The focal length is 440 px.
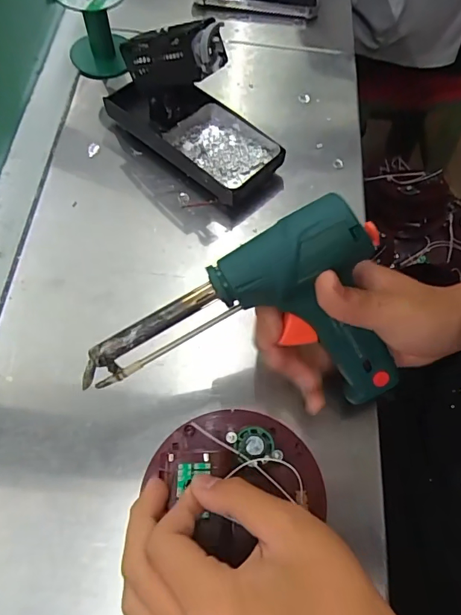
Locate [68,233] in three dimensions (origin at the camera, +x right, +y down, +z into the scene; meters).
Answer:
(-0.140, -0.063, 0.400)

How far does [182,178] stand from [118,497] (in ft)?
0.924

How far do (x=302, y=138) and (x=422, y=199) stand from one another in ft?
1.346

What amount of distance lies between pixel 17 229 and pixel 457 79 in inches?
37.91

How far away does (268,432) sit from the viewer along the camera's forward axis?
30.8cm

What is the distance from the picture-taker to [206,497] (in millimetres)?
244

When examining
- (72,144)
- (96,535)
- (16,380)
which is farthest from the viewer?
(72,144)

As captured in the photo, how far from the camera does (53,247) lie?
15.32 inches

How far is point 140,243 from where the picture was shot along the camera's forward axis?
39.5cm

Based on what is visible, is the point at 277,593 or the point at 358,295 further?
the point at 358,295

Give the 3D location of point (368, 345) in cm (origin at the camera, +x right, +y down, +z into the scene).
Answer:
(9.1, 2.6, 28.6)

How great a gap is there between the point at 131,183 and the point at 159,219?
5.2cm

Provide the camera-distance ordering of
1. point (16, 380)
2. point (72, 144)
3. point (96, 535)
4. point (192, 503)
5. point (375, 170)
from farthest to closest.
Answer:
1. point (375, 170)
2. point (72, 144)
3. point (16, 380)
4. point (96, 535)
5. point (192, 503)

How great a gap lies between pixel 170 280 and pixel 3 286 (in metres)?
0.134

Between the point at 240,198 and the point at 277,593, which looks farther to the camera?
the point at 240,198

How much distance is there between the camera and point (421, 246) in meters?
0.797

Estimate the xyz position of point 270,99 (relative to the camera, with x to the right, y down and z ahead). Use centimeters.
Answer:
(4.3, -22.0, 49.1)

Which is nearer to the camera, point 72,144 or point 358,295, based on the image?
point 358,295

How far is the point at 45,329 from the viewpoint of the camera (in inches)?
13.76

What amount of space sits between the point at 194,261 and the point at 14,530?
235mm

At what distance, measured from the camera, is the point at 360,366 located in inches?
11.53

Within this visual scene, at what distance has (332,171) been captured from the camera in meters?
0.444

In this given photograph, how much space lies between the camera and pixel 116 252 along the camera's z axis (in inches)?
15.30
